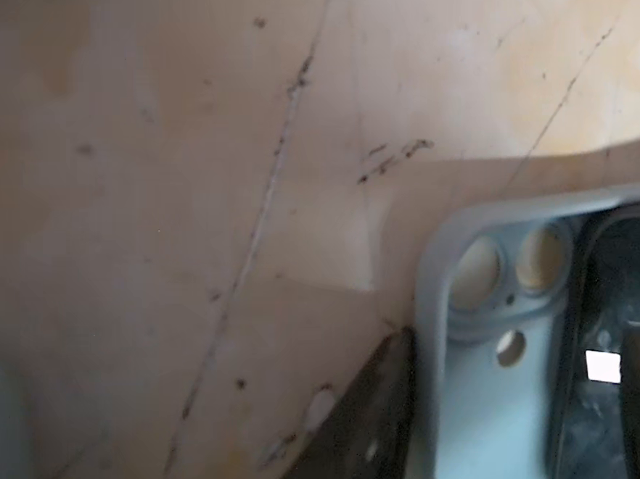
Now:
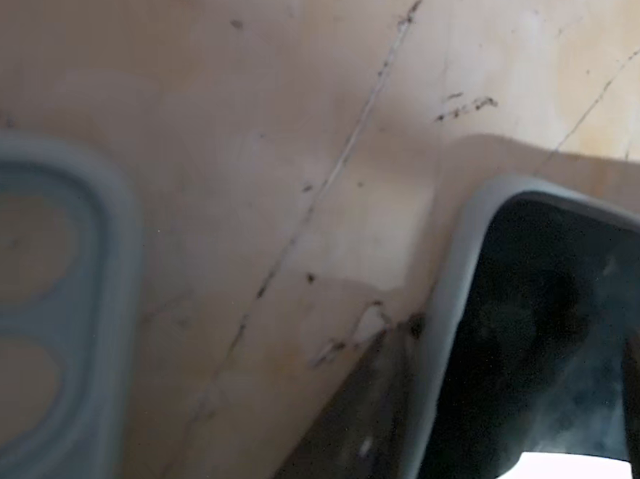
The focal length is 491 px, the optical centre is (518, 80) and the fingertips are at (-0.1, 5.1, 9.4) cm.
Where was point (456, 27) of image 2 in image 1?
[364, 73]
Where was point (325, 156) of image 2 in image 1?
[228, 258]
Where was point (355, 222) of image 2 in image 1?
[280, 314]
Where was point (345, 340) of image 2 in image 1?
[296, 431]
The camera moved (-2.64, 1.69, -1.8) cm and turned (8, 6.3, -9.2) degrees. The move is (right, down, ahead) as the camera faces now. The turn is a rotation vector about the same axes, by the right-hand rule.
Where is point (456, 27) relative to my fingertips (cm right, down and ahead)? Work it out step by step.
In image 1: (364, 73)
Lens distortion: small
With the camera's turn undone = (364, 73) rotated by (-8, -6.3, 9.2) degrees = (299, 113)
Disparity in x = 299 - 456 = -157 px
Pixels from centre = 299 - 518 = -219 px
Depth = (focal length · move right - pixels from centre · move ahead) / disparity = (491 · (-2.64) - (-219) · (-1.8)) / (-157) = (-1296.24 - 394.2) / (-157) = -1690.44 / (-157) = 10.8 cm
Right of the camera = (x - centre x) · depth / focal length = (456 - 518) · 10.8 / 491 = -1.4 cm
Down from the camera = (y - centre y) · depth / focal length = (27 - 80) · 10.8 / 491 = -1.2 cm
Offset = (right, down, depth) - fingertips = (-1.4, -1.2, 10.8) - (-0.1, 5.1, 9.4) = (-1.3, -6.3, 1.4) cm
Between the fingers? no
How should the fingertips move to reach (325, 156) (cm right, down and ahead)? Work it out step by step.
In image 1: (228, 258)
Lens distortion: small
With the camera's turn undone = (228, 258) rotated by (-8, -6.3, 9.2) degrees = (94, 297)
Disparity in x = 94 - 325 = -231 px
Pixels from centre = 94 - 518 = -424 px
Depth = (focal length · move right - pixels from centre · move ahead) / disparity = (491 · (-2.64) - (-424) · (-1.8)) / (-231) = (-1296.24 - 763.2) / (-231) = -2059.44 / (-231) = 8.9 cm
Right of the camera = (x - centre x) · depth / focal length = (325 - 518) · 8.9 / 491 = -3.5 cm
Down from the camera = (y - centre y) · depth / focal length = (156 - 80) · 8.9 / 491 = 1.4 cm
Offset = (right, down, depth) - fingertips = (-3.5, 1.4, 8.9) - (-0.1, 5.1, 9.4) = (-3.4, -3.7, -0.5) cm
Between the fingers? no
